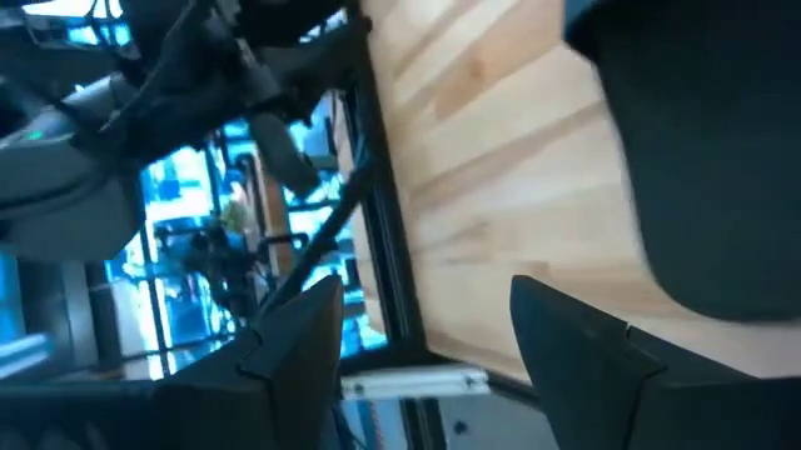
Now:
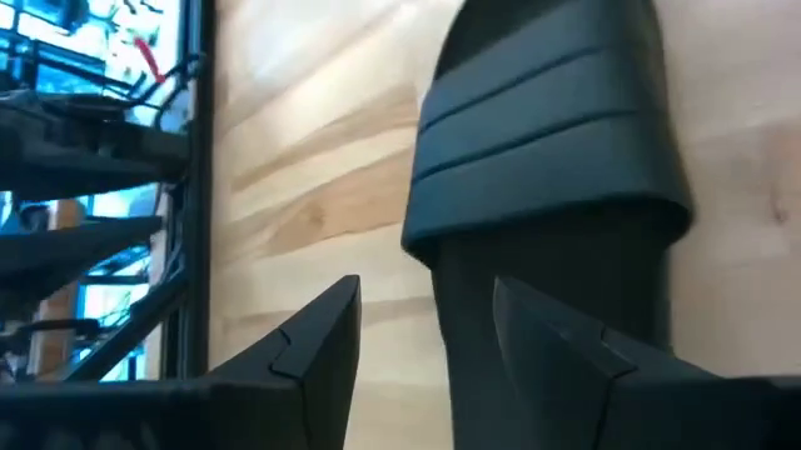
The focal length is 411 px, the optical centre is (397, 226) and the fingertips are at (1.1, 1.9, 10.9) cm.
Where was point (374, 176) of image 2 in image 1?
[523, 13]
